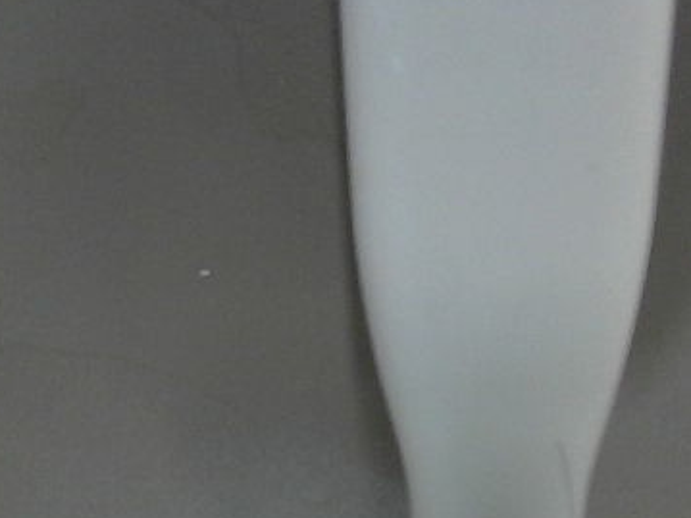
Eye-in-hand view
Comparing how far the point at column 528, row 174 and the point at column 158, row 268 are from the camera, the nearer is the point at column 528, row 174.
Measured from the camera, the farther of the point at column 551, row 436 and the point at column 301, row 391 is the point at column 301, row 391.
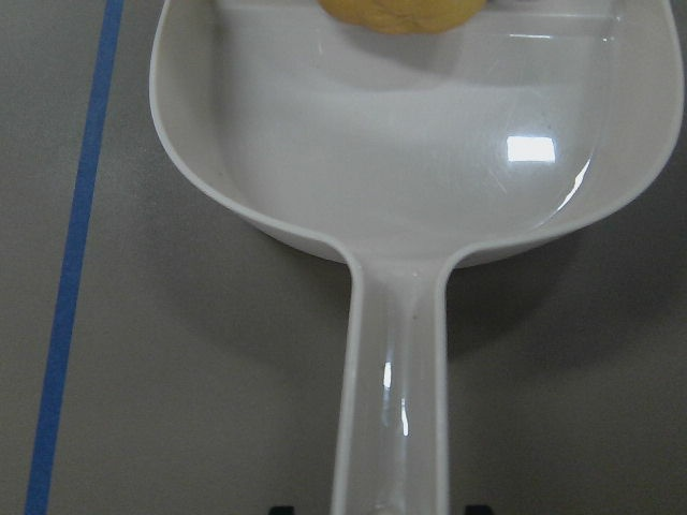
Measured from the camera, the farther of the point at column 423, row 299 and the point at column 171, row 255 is the point at column 171, row 255.
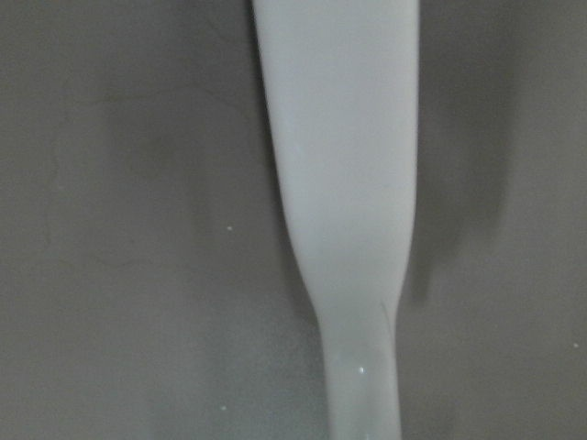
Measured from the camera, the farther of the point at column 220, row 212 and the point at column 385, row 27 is the point at column 220, row 212.
